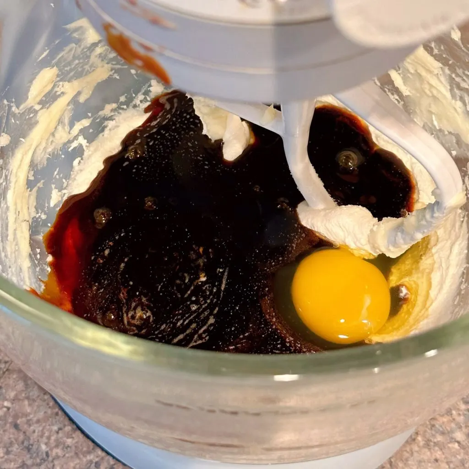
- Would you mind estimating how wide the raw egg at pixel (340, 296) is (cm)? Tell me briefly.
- The raw egg at pixel (340, 296) is roughly 4.0 cm across.
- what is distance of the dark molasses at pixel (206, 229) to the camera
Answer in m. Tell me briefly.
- Looking through the camera, the dark molasses at pixel (206, 229) is about 0.345 m away.
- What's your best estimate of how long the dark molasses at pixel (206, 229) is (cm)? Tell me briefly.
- The estimated length of the dark molasses at pixel (206, 229) is 15.7 cm.
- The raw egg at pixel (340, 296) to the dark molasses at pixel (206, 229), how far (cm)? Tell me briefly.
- The raw egg at pixel (340, 296) and the dark molasses at pixel (206, 229) are 6.3 cm apart.
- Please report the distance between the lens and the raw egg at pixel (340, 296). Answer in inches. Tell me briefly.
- The raw egg at pixel (340, 296) sits 12.7 in from the camera.
